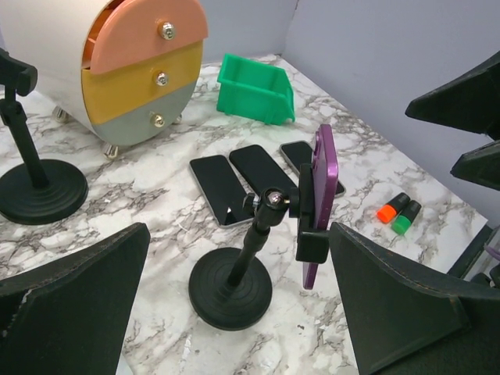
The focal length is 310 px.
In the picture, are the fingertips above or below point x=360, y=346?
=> above
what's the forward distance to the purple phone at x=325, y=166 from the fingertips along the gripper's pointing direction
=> roughly 6.5 cm
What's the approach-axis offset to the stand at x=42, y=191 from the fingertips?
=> roughly 18.7 cm
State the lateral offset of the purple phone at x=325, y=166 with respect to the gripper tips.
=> right 5.6 cm
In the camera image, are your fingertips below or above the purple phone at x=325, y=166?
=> below
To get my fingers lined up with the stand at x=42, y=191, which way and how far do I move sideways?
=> left 28.2 cm
